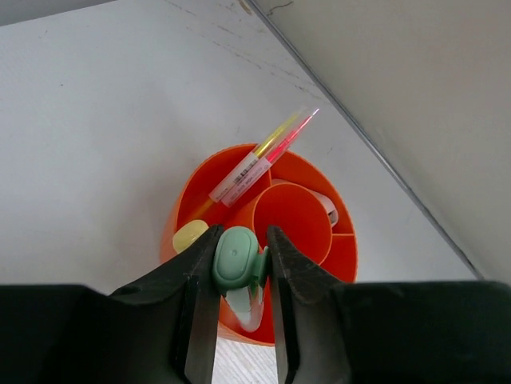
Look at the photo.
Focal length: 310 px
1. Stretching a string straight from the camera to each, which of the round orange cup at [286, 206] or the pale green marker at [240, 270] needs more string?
the round orange cup
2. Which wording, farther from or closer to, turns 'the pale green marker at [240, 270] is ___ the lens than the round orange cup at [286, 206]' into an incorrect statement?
farther from
